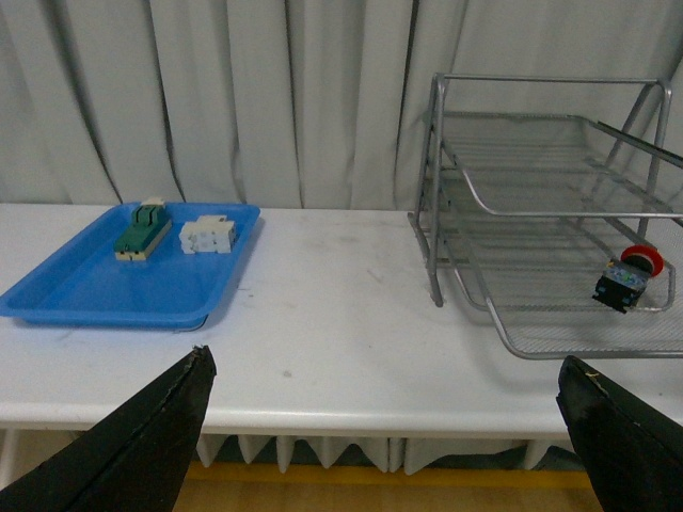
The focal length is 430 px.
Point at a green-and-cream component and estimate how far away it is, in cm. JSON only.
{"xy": [143, 228], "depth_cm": 67.0}
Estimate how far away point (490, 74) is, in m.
0.623
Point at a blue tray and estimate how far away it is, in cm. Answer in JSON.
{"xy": [95, 289], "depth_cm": 56.8}
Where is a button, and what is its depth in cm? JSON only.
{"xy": [630, 281], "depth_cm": 39.3}
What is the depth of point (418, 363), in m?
0.457
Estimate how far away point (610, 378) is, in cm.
44.2
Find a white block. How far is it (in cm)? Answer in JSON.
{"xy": [205, 233], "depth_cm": 64.7}
